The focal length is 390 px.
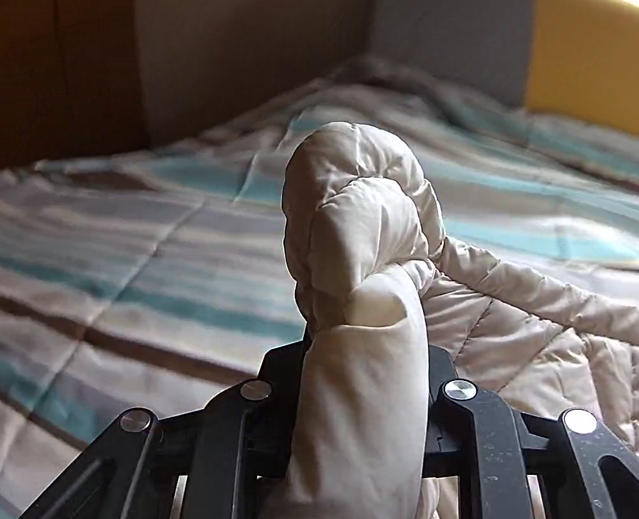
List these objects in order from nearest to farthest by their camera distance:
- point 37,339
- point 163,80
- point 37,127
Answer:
1. point 37,339
2. point 37,127
3. point 163,80

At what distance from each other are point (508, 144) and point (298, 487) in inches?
31.93

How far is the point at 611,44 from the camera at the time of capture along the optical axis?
0.632m

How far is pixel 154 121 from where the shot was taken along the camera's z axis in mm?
1581

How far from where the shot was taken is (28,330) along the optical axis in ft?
0.944

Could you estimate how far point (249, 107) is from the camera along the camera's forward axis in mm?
1382

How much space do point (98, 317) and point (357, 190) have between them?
298mm

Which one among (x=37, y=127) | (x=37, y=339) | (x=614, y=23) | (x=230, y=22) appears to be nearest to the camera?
(x=37, y=339)

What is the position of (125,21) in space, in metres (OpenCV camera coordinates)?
(-0.775, -0.877, 1.181)

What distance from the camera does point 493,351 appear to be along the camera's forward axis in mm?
242

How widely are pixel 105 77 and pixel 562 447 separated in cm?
158.7

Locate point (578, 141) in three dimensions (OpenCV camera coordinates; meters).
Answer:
(0.582, -0.257, 0.726)

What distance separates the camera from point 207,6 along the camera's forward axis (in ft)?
3.887

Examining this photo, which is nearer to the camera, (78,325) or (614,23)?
(78,325)

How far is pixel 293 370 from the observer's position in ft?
0.308

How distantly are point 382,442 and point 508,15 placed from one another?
3.100 feet

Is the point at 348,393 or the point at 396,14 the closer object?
the point at 348,393

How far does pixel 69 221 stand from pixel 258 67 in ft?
3.511

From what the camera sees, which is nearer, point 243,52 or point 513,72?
point 513,72

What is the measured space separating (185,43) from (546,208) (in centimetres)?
139.9

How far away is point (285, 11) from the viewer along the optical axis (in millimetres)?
1115

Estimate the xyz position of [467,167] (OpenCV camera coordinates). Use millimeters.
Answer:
(238, -147, 594)

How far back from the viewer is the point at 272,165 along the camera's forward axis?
53.8cm
